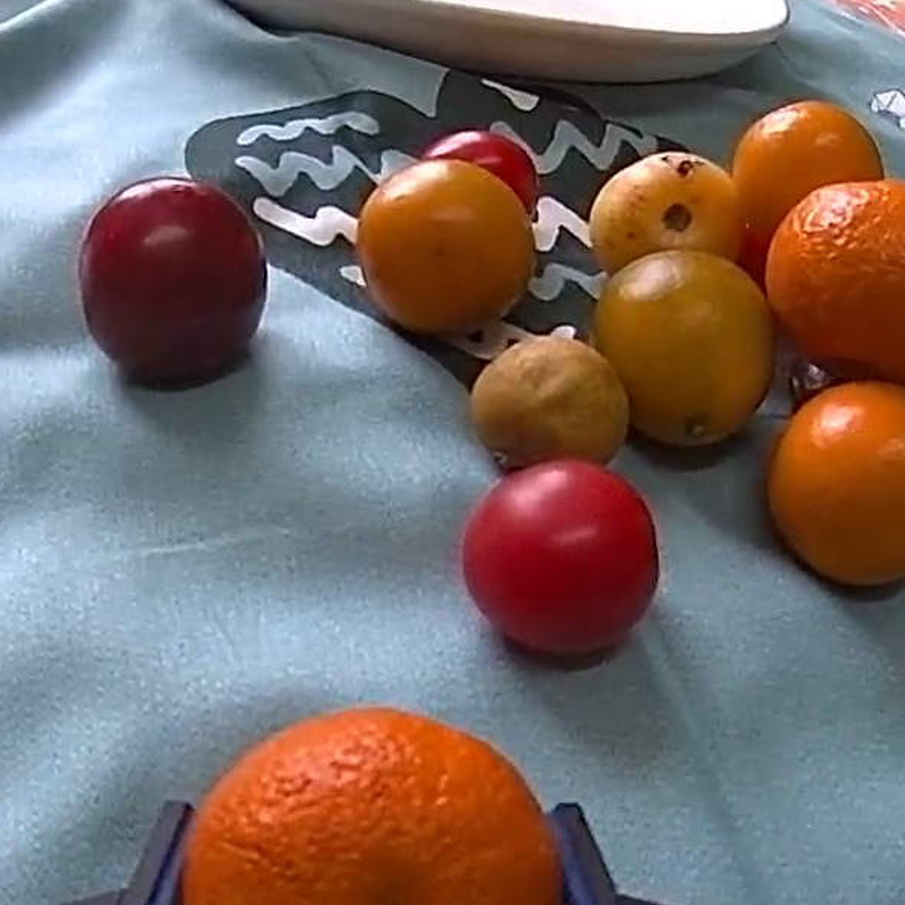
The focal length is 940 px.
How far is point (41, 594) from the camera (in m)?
0.148
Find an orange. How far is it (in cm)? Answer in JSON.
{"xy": [371, 882], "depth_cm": 9.2}
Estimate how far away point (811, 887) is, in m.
0.127
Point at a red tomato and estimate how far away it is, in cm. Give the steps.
Location: (559, 551)
Edge pixels: (461, 558), (658, 558)
Apparent size = 658 - 461 = 197 px
True size: about 3.1 cm
Distance from the camera = focal length * true size / apparent size = 940 * 3.1 / 197 = 14.8 cm
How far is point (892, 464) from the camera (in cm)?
14.5
